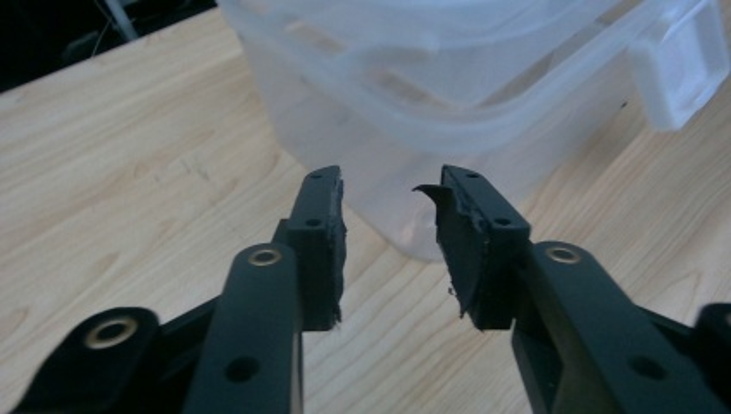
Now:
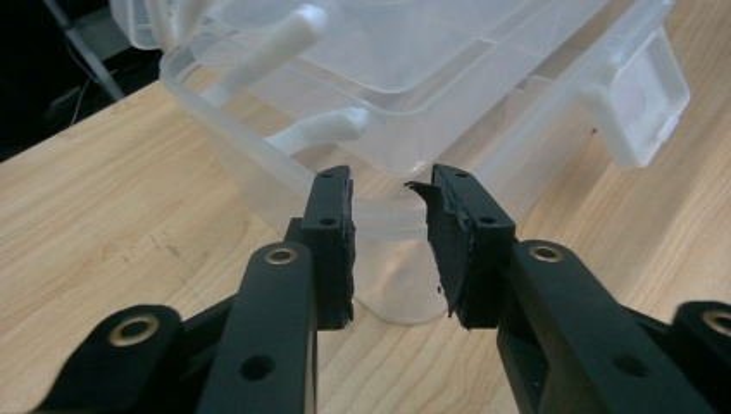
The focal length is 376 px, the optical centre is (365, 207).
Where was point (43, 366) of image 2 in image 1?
[79, 265]
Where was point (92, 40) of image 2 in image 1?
out of view
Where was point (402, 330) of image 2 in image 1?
[421, 265]
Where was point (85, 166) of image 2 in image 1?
[118, 91]
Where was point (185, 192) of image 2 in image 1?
[217, 123]
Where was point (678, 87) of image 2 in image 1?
[719, 61]
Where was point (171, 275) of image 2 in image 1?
[201, 196]
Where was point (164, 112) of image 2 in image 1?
[198, 48]
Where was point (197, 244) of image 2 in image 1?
[227, 171]
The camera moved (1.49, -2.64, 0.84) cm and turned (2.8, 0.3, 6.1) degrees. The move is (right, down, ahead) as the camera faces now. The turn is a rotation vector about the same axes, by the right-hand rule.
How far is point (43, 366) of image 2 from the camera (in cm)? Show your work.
Same point in image 1: (79, 265)
Lens distortion: small
Corrected for the turn = (79, 265) rotated by (-2.8, -0.3, -6.1) degrees = (82, 315)
Disparity in y = 315 - 366 = -51 px
Pixels from centre = 315 - 207 = 108 px
Depth = (focal length * move down - pixels from centre * move ahead) / disparity = (376 * (-2.64) - 108 * 0.84) / (-51) = (-992.64 - 90.72) / (-51) = -1083.36 / (-51) = 21.2 cm
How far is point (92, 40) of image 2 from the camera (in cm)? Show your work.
Same point in image 1: out of view, so can't triangulate
Depth ≈ 129.2 cm
